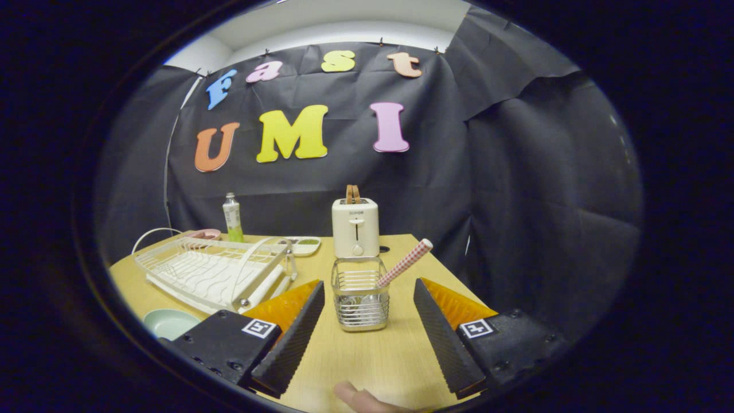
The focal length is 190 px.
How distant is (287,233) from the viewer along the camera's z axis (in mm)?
771

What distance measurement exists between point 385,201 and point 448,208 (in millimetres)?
318

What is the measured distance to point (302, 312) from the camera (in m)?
0.090

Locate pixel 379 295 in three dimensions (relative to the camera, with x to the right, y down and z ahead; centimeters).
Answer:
(0.9, 11.9, 20.7)

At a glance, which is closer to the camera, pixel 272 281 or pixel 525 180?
pixel 272 281

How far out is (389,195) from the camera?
32.17 inches

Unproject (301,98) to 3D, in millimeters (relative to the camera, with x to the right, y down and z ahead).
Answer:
(-355, -649, 702)

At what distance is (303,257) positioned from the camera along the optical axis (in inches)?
19.49

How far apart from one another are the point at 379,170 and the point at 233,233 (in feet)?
2.189

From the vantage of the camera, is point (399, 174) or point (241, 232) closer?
point (241, 232)

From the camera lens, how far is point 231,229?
1.665 ft

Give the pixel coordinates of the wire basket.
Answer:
(360, 301)

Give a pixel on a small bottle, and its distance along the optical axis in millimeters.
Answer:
[232, 217], 505 millimeters

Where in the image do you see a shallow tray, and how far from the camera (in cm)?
(304, 245), 58.4 cm

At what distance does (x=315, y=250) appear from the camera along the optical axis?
54.1 cm

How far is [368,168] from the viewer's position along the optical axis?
0.790m

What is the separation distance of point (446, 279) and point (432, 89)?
3.428 feet

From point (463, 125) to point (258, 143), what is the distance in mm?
1053

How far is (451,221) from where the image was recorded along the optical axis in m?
0.854

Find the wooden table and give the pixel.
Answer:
[373, 361]

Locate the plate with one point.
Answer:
[169,322]

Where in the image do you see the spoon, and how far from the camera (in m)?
(404,264), 0.178 m

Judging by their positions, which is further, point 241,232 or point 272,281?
point 241,232
